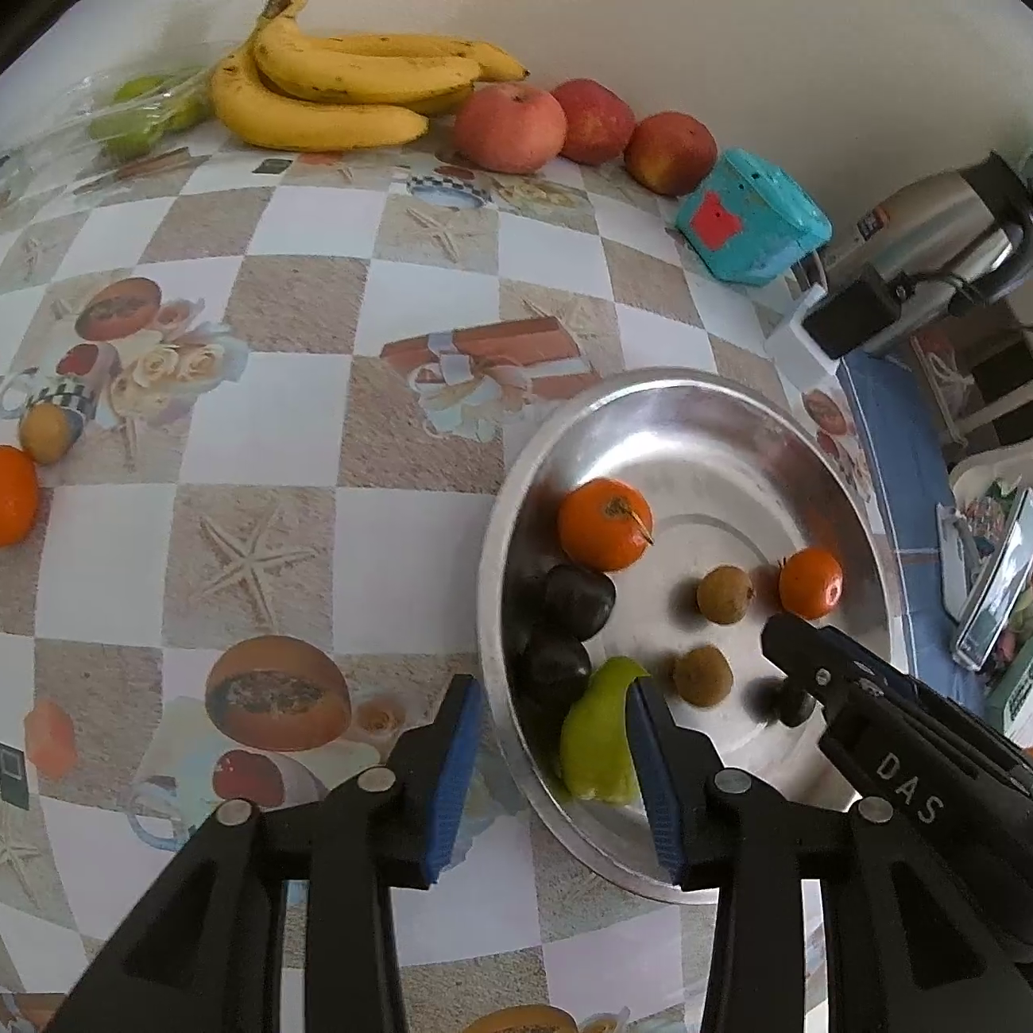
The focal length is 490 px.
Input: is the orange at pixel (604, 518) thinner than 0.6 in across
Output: no
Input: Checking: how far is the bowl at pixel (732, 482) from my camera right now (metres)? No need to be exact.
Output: Looks like 0.24 m.
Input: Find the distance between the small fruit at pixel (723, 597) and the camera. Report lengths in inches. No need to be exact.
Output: Looks like 8 in.
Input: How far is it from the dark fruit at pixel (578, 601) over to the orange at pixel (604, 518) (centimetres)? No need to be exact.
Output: roughly 3 cm
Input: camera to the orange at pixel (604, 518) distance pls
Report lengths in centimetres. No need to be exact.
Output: Looks like 17 cm.
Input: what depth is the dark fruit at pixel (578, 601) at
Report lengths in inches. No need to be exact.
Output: The camera is 7 in from the dark fruit at pixel (578, 601).
